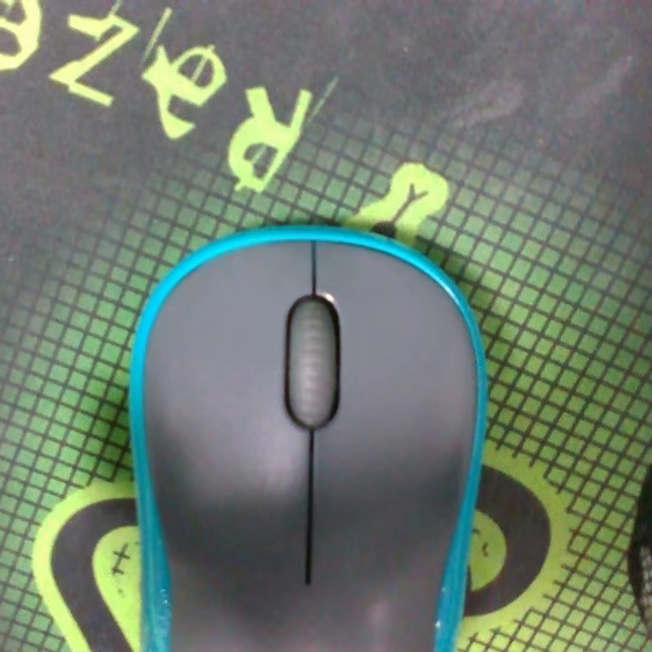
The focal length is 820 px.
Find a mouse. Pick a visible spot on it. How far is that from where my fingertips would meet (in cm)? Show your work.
Where the fingertips would meet: pixel (283, 530), depth ≈ 12.4 cm
Mouse: pixel (310, 370), depth ≈ 12.5 cm
Ahead = object depth - fingertip depth = 12.5 - 12.4 = 0.1 cm
Right of the fingertips ≈ 0.4 cm
Down from the fingertips ≈ -2.4 cm
Straight-line distance = √(ahead² + right² + down²) = √(0.1² + 0.4² + (-2.4)²) = 2.4 cm
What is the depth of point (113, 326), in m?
0.153
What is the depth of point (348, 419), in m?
0.126
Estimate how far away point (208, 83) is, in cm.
14.0
